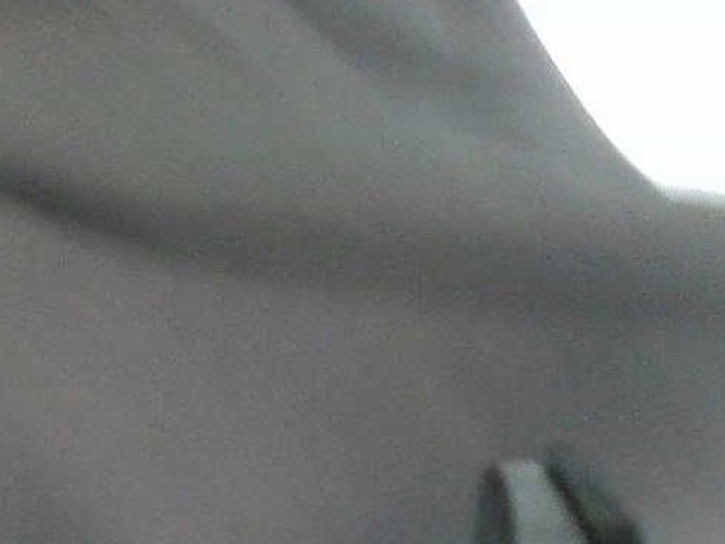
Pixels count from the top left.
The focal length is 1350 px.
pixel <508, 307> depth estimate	0.283 m
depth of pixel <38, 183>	0.281 m
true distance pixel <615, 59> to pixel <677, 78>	0.013 m
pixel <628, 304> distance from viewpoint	0.282 m
